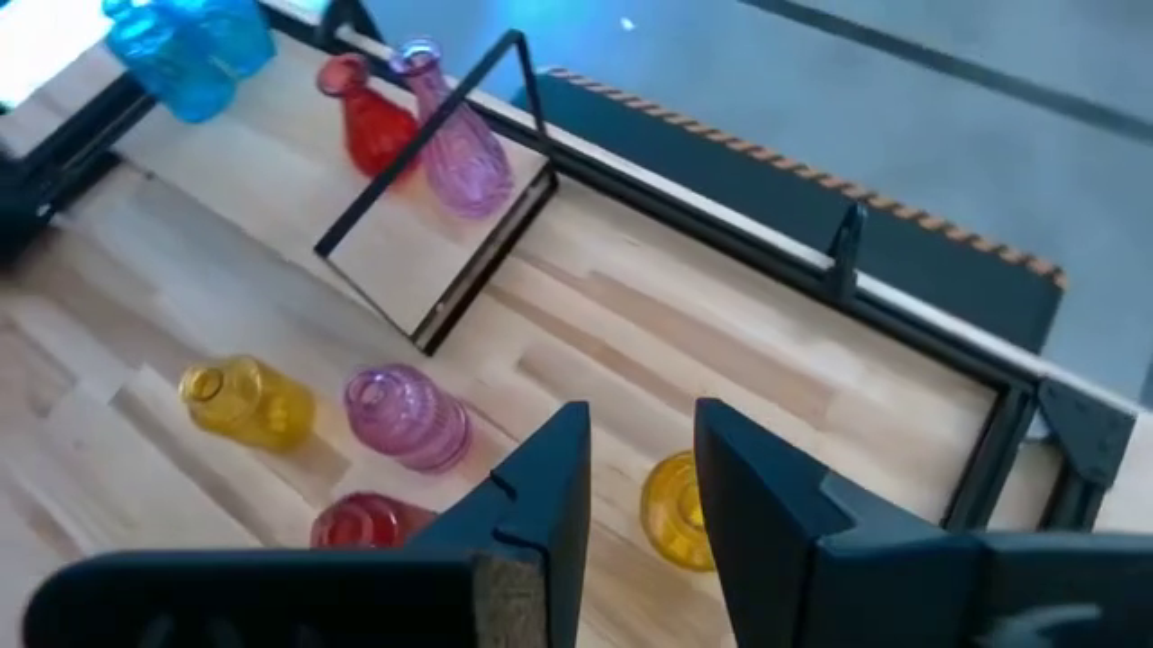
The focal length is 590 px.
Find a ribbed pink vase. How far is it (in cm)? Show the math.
Location: (409, 423)
Edges: (387, 454), (428, 378)
Size in the image = √((428 - 387)² + (454 - 378)²) = 86 px
Physical size ≈ 5.6 cm
Depth = focal length · physical size / size in the image = 590 · 5.6 / 86 = 38.4 cm
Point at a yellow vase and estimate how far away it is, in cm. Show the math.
Location: (245, 402)
Edges: (182, 376), (312, 424)
Size in the image = √((312 - 182)² + (424 - 376)²) = 139 px
Physical size ≈ 10.3 cm
Depth = focal length · physical size / size in the image = 590 · 10.3 / 139 = 43.7 cm
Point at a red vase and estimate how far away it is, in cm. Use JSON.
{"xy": [379, 123], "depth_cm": 47.4}
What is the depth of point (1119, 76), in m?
1.553
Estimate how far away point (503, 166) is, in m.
0.479
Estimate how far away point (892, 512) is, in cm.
6.4
